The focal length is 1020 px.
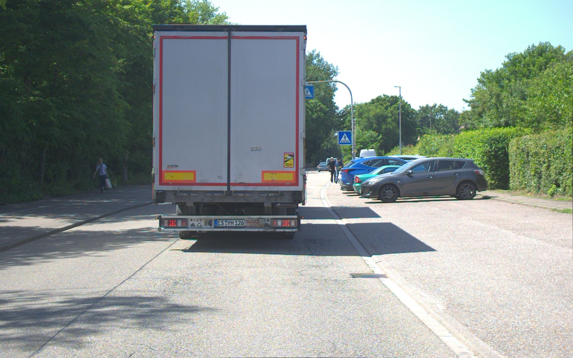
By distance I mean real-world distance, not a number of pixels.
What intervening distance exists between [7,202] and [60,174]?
344 inches

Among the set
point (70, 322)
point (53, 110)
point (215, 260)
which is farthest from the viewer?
point (53, 110)

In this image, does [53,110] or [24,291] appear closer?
[24,291]

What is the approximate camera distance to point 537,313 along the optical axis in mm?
10161

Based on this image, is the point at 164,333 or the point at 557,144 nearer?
the point at 164,333

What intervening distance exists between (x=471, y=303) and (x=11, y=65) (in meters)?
29.9

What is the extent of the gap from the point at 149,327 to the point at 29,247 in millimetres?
10961

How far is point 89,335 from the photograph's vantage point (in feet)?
28.6

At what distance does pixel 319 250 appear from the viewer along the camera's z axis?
17903 mm

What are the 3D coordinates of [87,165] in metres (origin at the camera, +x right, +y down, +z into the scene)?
(-9.93, -0.50, 51.53)

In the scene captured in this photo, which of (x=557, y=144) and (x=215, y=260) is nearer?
(x=215, y=260)

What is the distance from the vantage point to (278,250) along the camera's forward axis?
17691 millimetres

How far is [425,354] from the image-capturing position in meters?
8.26

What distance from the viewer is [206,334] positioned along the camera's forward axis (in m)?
8.96

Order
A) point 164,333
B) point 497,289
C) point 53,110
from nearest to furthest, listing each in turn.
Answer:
point 164,333 → point 497,289 → point 53,110

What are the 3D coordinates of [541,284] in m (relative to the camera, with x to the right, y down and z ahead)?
(3.10, 1.31, 12.35)

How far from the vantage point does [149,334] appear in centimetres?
888

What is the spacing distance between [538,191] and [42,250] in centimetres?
2247

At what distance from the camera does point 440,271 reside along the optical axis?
47.1ft

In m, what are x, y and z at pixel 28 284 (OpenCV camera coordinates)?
(-3.28, 1.38, 13.09)

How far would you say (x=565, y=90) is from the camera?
35.2 meters

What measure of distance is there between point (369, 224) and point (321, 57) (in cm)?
836

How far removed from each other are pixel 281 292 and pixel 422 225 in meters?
11.7
